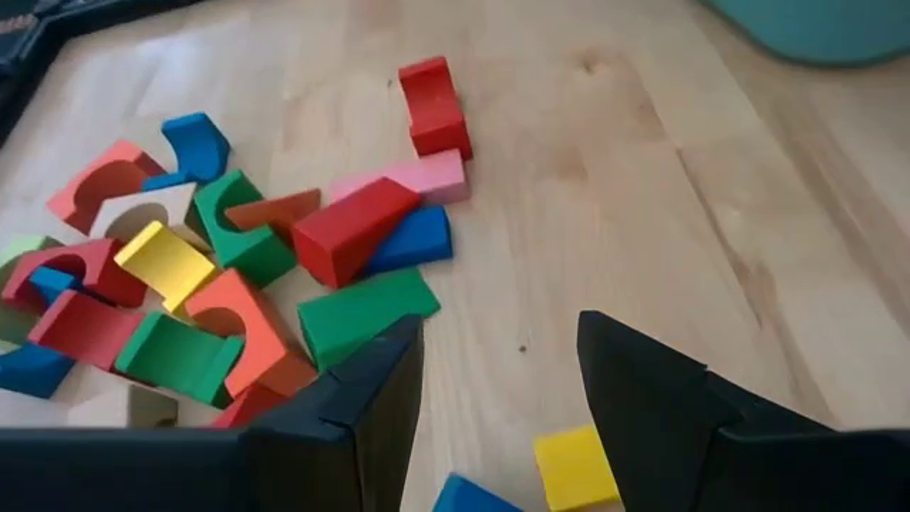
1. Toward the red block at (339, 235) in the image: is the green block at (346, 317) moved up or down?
up
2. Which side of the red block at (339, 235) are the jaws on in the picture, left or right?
right
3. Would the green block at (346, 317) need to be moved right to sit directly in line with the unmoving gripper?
Yep.
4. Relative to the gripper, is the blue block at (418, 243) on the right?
Nope.
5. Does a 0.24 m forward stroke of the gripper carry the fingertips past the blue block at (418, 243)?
Yep.
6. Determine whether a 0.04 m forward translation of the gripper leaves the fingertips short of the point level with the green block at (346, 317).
Yep.
